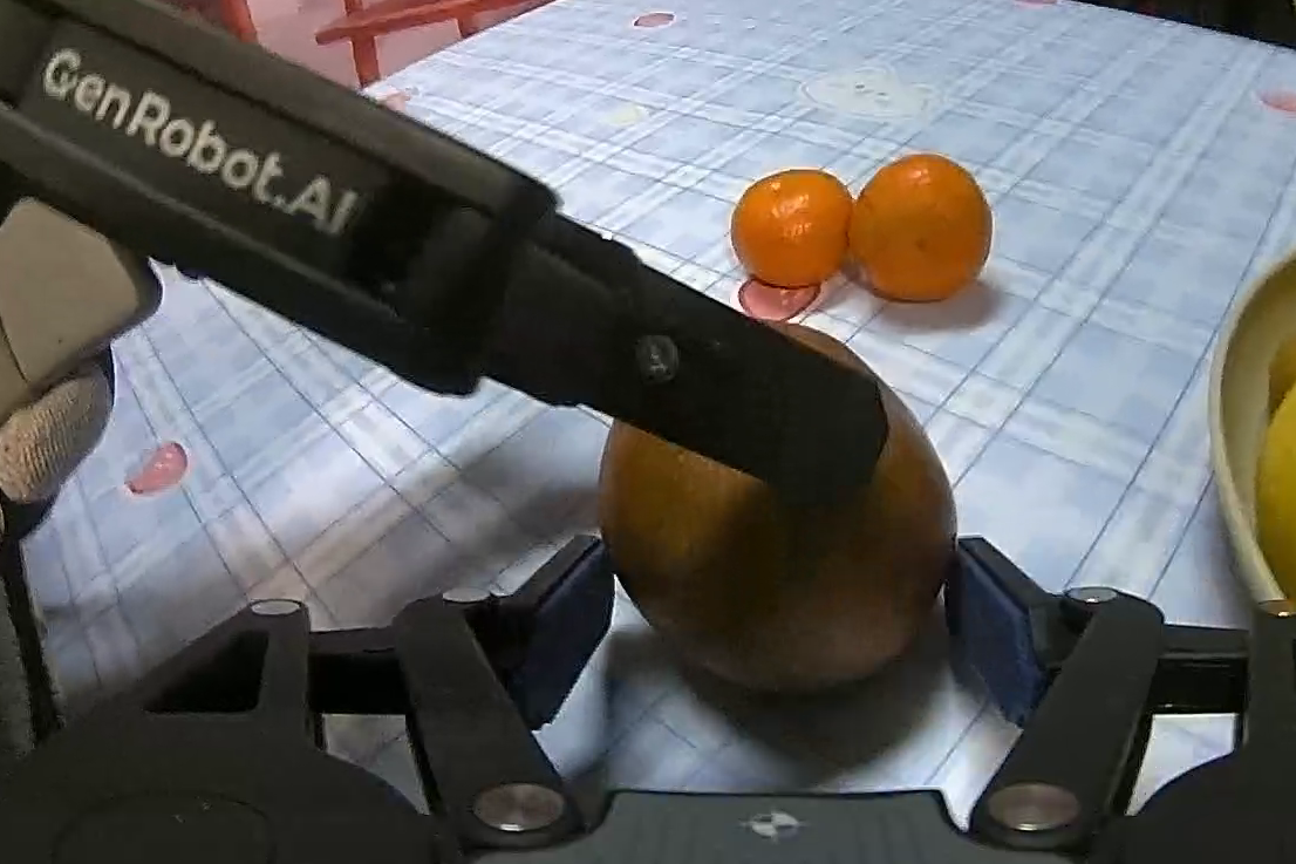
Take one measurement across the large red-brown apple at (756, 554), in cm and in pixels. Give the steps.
Actual size: about 5.0 cm
Opposite edges: (615, 566), (953, 539)
Size in the image = sqrt((953 - 615)^2 + (566 - 539)^2) = 339 px
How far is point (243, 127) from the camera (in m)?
0.064
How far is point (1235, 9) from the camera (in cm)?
97.2
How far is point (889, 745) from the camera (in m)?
0.136
